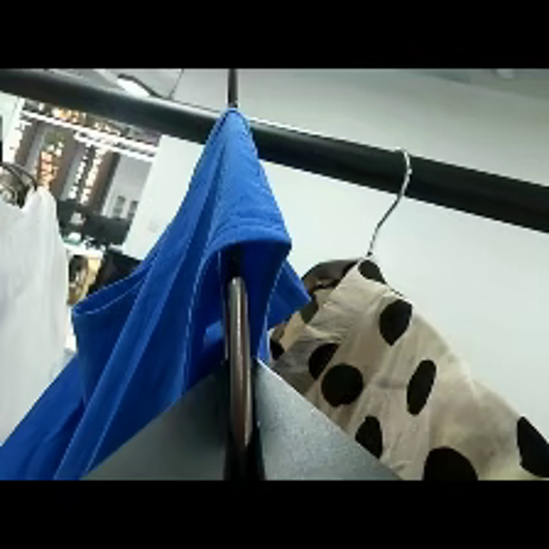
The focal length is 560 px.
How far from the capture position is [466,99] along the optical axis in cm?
232.0

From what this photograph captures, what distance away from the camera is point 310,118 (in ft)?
8.079

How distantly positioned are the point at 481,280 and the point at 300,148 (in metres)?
1.932

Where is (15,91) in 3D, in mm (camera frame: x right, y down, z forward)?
(-210, -200, 534)

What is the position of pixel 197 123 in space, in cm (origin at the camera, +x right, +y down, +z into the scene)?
(-3.4, -15.0, 46.9)

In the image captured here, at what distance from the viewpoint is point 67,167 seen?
2.839 m

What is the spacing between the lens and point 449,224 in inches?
88.76

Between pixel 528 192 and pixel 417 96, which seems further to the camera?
pixel 417 96

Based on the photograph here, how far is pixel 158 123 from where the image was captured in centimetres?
48.2

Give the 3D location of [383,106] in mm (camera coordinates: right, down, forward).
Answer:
(617, -836, 2395)

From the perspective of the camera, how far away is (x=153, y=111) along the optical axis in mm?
482

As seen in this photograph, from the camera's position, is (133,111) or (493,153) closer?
(133,111)

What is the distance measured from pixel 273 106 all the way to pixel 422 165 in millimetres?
2191

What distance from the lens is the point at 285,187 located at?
225.0 cm

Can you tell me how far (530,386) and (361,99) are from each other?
52.94 inches

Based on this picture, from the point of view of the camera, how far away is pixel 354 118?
2415 millimetres

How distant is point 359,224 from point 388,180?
1692mm

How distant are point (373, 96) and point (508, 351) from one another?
1.188 meters

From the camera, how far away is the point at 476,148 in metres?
2.277

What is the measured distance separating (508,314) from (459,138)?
747 mm
